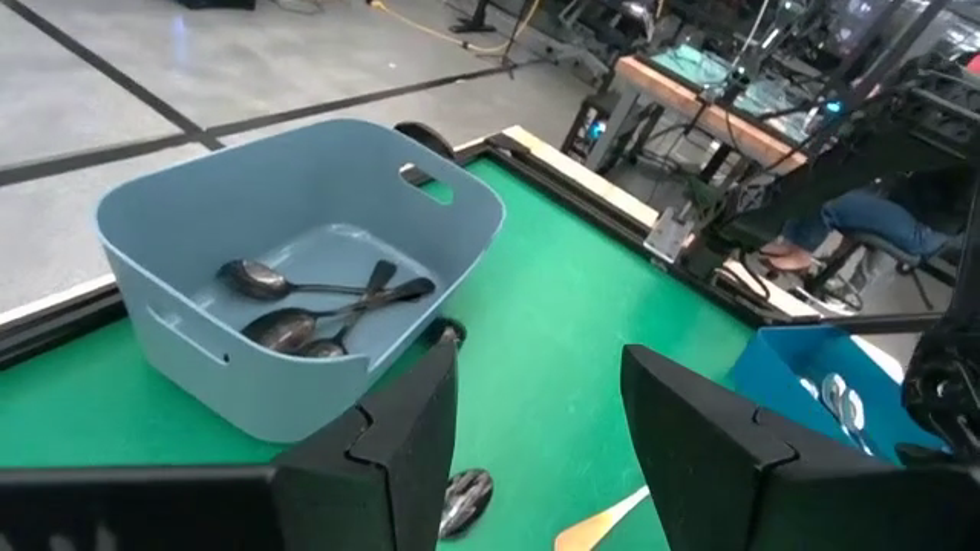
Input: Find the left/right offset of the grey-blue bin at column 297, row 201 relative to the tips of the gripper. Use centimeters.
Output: Best guess: 19.1 centimetres left.
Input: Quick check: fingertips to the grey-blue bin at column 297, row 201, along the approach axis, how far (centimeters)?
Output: Approximately 35.0 centimetres.
